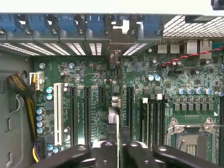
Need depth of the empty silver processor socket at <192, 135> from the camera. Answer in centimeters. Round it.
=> ~25 cm
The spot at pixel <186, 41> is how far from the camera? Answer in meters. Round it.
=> ~0.22 m
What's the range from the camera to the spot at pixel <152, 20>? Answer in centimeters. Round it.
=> ~12 cm
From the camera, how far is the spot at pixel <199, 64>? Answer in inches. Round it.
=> ~10 in
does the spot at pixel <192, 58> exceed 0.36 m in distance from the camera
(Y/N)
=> N
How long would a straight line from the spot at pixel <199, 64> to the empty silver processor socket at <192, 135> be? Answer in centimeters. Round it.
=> ~11 cm
